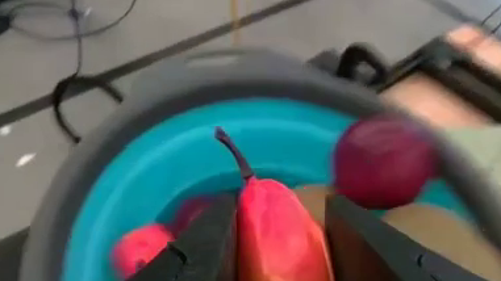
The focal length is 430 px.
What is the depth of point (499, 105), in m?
0.56
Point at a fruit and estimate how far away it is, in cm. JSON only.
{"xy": [385, 151], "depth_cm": 18.8}
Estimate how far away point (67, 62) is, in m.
1.86
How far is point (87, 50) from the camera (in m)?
1.92
